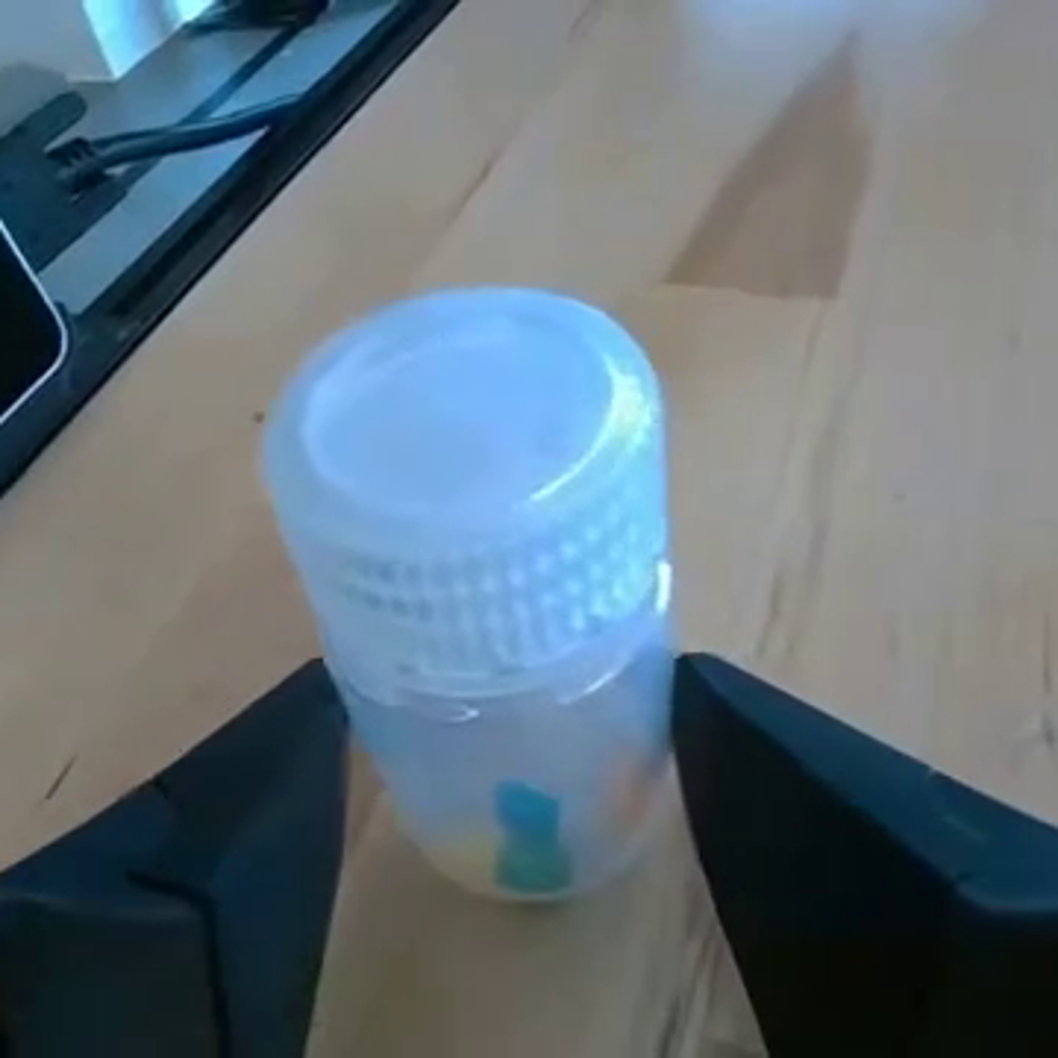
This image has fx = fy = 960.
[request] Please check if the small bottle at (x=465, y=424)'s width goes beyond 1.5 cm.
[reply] yes
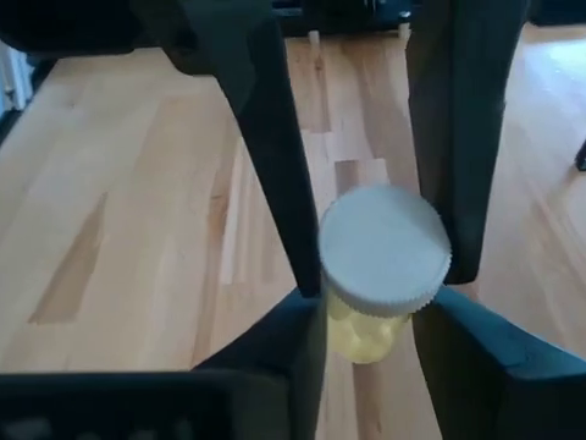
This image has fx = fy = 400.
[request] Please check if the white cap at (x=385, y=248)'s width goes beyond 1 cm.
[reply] yes
